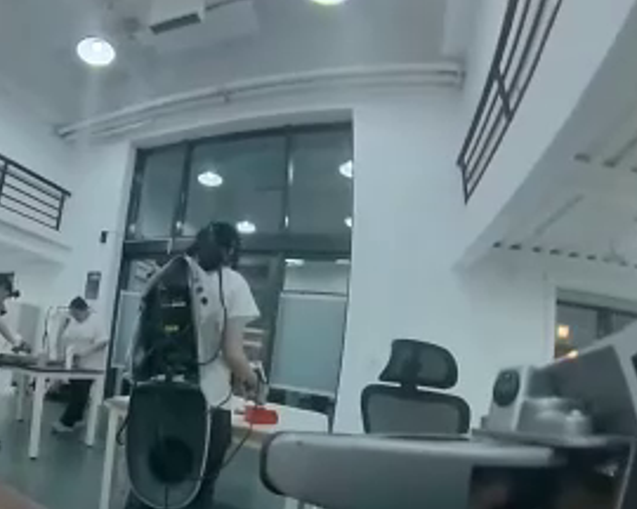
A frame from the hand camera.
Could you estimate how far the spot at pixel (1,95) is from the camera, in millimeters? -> 4615 millimeters
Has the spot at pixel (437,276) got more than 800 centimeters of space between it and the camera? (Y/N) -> N
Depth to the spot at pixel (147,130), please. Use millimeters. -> 6264 millimeters
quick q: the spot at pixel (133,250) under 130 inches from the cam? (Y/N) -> N
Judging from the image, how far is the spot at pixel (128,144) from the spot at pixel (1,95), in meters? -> 2.499 meters
